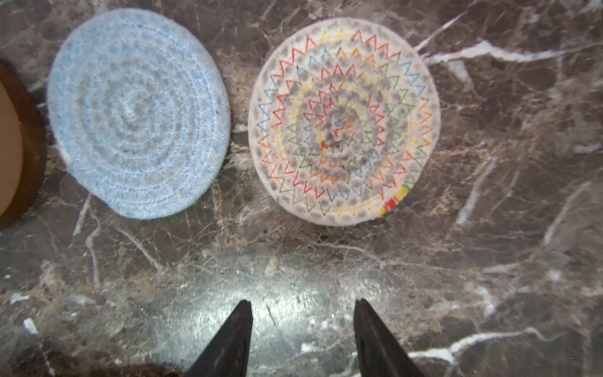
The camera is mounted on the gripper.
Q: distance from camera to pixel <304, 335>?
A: ~13.9 cm
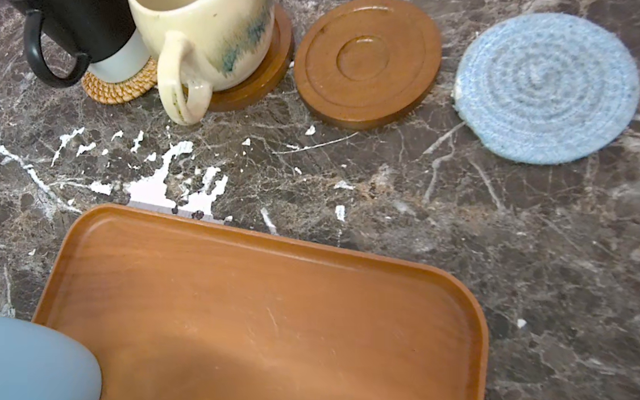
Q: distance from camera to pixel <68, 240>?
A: ~28.3 cm
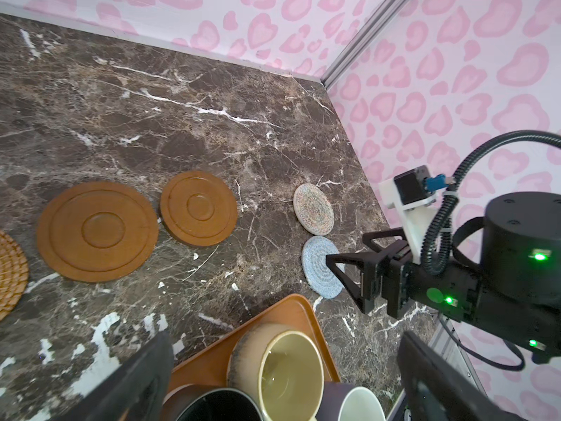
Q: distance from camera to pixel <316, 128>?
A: ~60.1 cm
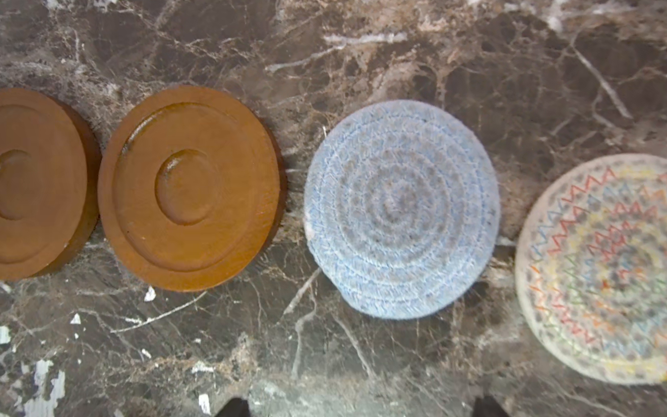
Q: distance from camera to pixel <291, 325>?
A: ~19.3 cm
